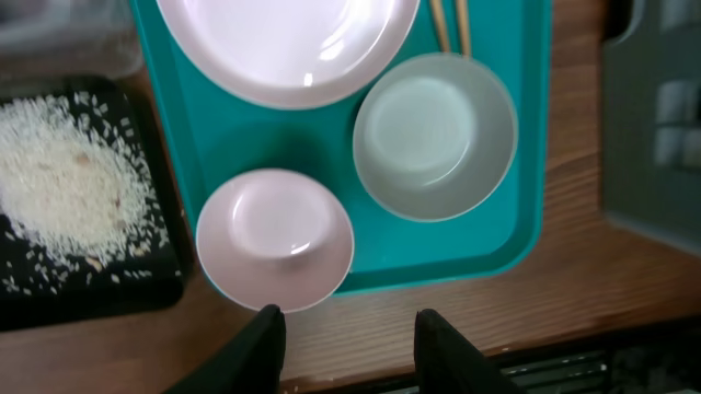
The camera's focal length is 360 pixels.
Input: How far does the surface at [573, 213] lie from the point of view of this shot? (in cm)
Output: 33.4
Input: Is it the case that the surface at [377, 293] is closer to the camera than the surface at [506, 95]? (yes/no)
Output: No
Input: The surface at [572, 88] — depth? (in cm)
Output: 30.0
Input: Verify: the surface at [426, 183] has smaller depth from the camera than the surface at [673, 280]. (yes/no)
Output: Yes
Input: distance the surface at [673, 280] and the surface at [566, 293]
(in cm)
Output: 11.2
